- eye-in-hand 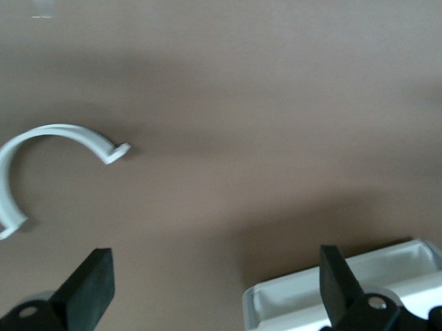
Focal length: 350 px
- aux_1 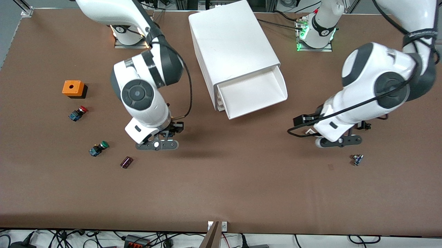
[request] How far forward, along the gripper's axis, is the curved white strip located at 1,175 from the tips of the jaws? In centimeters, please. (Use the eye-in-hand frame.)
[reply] 26.6
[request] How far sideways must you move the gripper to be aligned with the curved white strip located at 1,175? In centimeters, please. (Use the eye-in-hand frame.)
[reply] left 28.9
